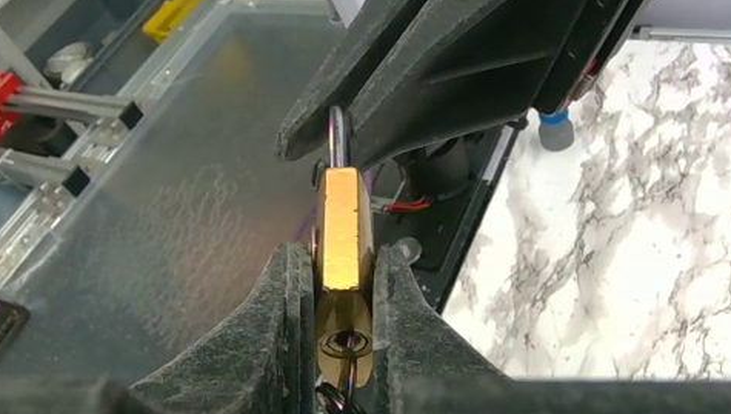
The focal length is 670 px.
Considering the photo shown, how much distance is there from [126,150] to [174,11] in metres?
1.594

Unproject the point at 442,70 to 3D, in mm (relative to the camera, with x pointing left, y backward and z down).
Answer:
(-20, -170, -35)

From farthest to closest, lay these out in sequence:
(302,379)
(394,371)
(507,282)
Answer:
(507,282) → (302,379) → (394,371)

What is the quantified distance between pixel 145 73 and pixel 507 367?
69.3 centimetres

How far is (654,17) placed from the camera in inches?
28.84

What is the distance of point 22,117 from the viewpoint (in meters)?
0.994

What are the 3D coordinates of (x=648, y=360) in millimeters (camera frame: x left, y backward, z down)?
(-206, -487, 112)

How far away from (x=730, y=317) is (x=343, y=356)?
0.457 metres

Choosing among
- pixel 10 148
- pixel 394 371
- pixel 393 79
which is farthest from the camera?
pixel 10 148

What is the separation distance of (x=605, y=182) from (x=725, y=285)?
13.6 centimetres

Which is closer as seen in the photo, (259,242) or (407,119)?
(407,119)

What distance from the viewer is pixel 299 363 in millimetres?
101

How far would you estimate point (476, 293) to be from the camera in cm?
56.9

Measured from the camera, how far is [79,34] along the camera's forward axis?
2543 mm

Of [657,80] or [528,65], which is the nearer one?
[528,65]

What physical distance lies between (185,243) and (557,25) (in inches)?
23.54

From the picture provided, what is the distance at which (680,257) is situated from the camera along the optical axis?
52.8 centimetres

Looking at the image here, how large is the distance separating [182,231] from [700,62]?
1.853 feet

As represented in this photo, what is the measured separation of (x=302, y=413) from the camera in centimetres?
10.3

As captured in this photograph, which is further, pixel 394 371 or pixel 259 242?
pixel 259 242

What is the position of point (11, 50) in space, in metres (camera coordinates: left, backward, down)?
(1.061, -1.982, -0.471)

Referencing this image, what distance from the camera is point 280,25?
93.3 centimetres

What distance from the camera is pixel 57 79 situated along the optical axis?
92.94 inches
